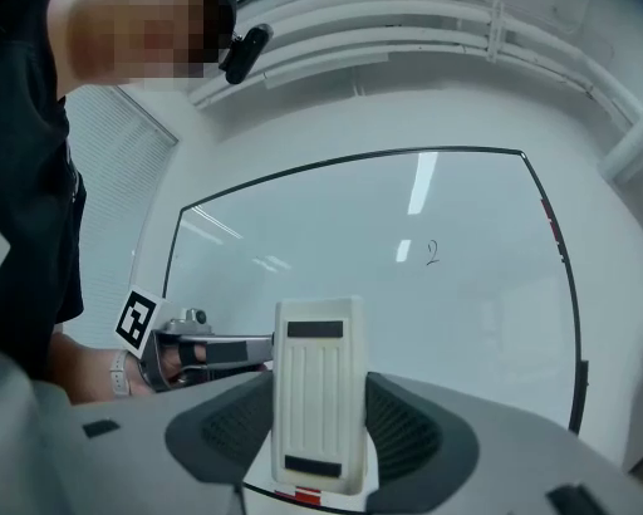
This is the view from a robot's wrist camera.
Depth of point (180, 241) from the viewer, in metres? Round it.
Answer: 0.63 metres.
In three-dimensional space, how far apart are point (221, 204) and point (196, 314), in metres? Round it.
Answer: I'd say 0.51 metres.
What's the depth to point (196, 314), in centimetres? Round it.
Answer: Close to 22 centimetres.
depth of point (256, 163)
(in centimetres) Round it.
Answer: 108 centimetres from the camera.
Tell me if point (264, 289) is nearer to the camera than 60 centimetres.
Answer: yes
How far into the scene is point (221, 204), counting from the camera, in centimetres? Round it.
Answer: The camera is 61 centimetres from point (221, 204).
